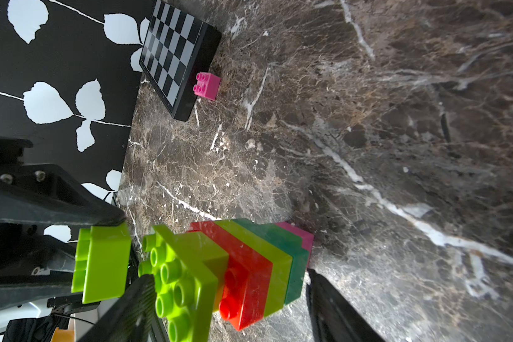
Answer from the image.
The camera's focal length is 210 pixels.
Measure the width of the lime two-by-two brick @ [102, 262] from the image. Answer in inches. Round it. Around 1in across.
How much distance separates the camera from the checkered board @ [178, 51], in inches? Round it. Its depth is about 14in.
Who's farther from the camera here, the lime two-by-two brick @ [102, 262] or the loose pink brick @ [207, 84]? The loose pink brick is deeper.
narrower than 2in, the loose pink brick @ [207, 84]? yep
